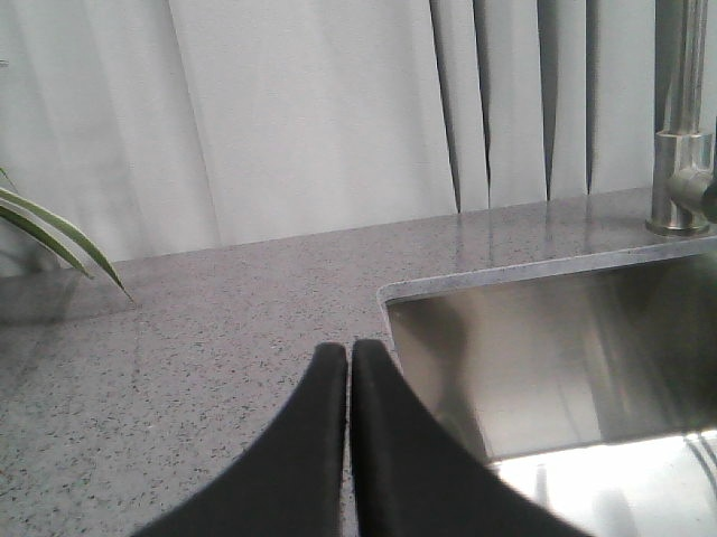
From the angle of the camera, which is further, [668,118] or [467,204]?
[467,204]

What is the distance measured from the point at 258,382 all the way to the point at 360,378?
0.280 metres

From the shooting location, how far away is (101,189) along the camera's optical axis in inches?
23.35

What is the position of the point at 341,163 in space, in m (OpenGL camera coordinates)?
(-0.005, 0.090, -0.611)

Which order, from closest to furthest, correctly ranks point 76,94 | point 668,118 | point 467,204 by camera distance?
1. point 668,118
2. point 76,94
3. point 467,204

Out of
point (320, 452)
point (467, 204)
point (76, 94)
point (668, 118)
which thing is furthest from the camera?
point (467, 204)

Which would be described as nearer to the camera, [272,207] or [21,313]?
[21,313]

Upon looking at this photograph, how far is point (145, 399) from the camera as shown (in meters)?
0.356

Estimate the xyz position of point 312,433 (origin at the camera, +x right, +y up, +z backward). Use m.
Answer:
(-0.005, -0.026, -0.077)

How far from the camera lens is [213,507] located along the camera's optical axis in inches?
2.37

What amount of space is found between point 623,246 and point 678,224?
54 mm

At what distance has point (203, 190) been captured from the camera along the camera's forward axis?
60.3 cm

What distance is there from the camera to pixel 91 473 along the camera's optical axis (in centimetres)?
29.6

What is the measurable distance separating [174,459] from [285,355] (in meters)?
0.109

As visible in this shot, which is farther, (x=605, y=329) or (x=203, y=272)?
(x=203, y=272)

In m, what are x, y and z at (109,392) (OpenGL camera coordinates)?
(-0.157, -0.098, -0.370)

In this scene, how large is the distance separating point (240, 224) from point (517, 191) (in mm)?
318

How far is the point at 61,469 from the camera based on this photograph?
0.990ft

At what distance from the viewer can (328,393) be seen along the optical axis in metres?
0.089

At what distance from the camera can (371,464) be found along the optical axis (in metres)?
0.073

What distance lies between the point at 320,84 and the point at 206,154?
0.142m

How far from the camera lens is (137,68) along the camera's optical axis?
1.824ft

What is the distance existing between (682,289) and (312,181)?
0.377m
